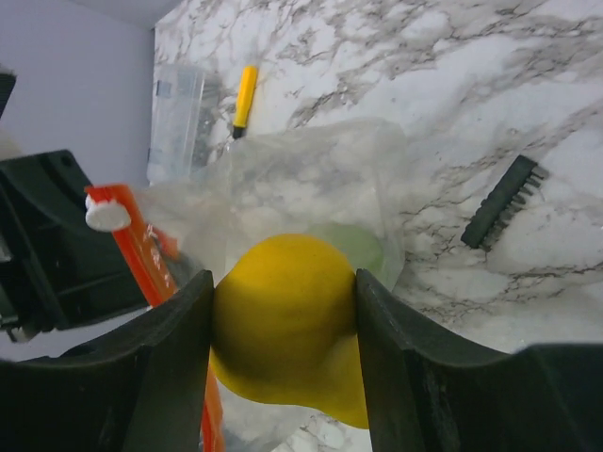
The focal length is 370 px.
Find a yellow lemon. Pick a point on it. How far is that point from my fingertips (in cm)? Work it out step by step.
Where the fingertips would meet: pixel (288, 277), depth ≈ 14.9 cm
Yellow lemon: pixel (285, 339), depth ≈ 12.2 cm
Ahead = object depth - fingertip depth = 12.2 - 14.9 = -2.7 cm
Right of the fingertips ≈ 0.0 cm
Down from the fingertips ≈ 1.7 cm
Distance = √(ahead² + right² + down²) = √((-2.7)² + 0.0² + 1.7²) = 3.2 cm
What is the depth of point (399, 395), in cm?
7.6
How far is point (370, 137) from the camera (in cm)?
37.0
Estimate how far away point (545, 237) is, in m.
0.26
